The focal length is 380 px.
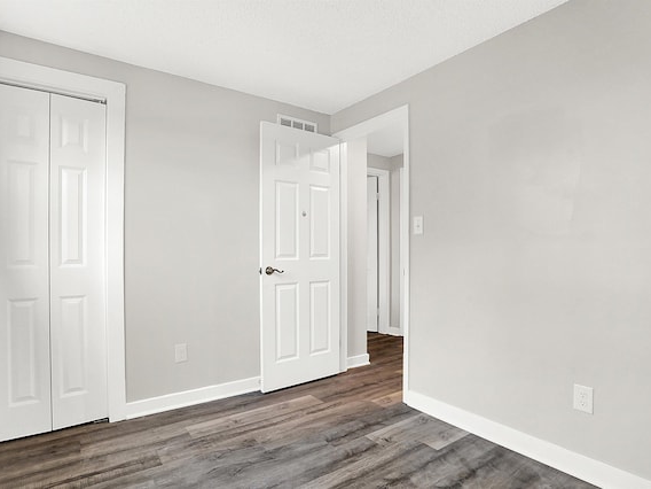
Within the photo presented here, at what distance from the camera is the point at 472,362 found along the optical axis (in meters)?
2.41

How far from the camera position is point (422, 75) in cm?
274

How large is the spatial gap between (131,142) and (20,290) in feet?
3.72

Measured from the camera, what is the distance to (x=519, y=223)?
2187 mm

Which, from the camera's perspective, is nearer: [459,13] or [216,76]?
[459,13]

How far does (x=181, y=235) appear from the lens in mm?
2764

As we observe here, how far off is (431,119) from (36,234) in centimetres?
264

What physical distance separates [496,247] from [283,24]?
1.77 meters

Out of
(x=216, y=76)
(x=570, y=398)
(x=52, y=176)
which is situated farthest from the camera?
(x=216, y=76)

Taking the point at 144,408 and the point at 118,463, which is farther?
the point at 144,408

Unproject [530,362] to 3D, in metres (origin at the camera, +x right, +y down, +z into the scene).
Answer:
(1.12, 0.64, 2.13)

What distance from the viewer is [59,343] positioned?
235 centimetres

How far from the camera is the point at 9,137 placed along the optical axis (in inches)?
86.7

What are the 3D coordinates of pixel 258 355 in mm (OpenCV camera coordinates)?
(-551, 905, 3129)

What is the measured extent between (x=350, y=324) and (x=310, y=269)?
79 cm

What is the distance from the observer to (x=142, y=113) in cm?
263

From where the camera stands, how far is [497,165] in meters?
2.29

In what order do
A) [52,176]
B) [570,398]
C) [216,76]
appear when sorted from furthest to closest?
[216,76]
[52,176]
[570,398]

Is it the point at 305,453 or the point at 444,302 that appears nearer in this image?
the point at 305,453

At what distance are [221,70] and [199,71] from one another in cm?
16

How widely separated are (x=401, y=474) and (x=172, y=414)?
1.59 meters

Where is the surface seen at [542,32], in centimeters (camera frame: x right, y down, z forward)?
(117, -114, 209)

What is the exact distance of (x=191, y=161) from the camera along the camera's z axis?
9.23 feet
